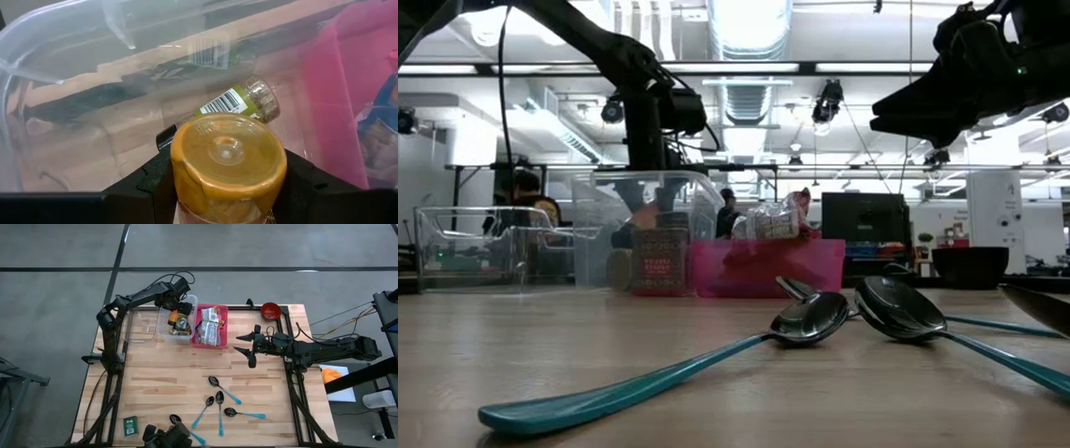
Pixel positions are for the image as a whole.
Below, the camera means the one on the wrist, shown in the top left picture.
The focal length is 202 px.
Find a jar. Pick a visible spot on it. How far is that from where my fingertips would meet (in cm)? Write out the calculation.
Where the fingertips would meet: at (219, 149), depth ≈ 11.0 cm
Jar: at (224, 168), depth ≈ 7.3 cm
Ahead = object depth − fingertip depth = 7.3 − 11.0 = -3.7 cm
Right of the fingertips ≈ -0.1 cm
Down from the fingertips ≈ 0.1 cm
Straight-line distance = √(ahead² + right² + down²) = √((-3.7)² + (-0.1)² + 0.1²) = 3.7 cm
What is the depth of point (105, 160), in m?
0.21
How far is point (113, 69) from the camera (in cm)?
20.4
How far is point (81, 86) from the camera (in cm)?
20.6
